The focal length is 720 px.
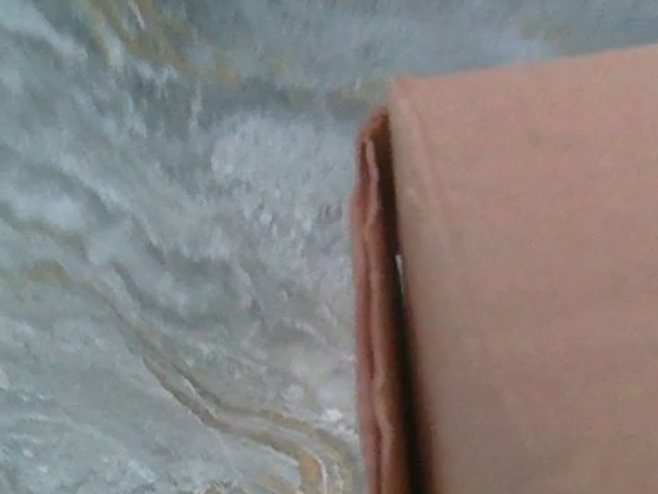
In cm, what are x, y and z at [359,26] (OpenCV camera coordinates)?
(1.0, -7.0, 23.2)

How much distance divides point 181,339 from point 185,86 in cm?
7.8

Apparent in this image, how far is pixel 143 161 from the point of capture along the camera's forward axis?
226 mm

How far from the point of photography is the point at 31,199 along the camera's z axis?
0.223m

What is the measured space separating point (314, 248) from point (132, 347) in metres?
0.064

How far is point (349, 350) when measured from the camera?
239 millimetres

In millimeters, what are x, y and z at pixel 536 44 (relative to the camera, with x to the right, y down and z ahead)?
(71, -70, 240)

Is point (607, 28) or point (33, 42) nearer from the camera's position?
point (33, 42)

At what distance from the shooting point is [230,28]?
0.227 m

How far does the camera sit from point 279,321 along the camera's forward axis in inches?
9.27

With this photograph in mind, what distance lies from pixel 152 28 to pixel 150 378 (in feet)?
0.350

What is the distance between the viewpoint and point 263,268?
23.3cm

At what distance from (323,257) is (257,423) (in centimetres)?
5.8

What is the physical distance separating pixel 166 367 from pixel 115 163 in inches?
2.54

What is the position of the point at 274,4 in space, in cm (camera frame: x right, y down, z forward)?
(-1.6, -7.5, 22.8)

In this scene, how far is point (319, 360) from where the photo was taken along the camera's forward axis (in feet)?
0.781

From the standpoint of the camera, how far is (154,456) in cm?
23.3

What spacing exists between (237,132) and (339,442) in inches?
4.20

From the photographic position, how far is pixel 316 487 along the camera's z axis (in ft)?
0.791
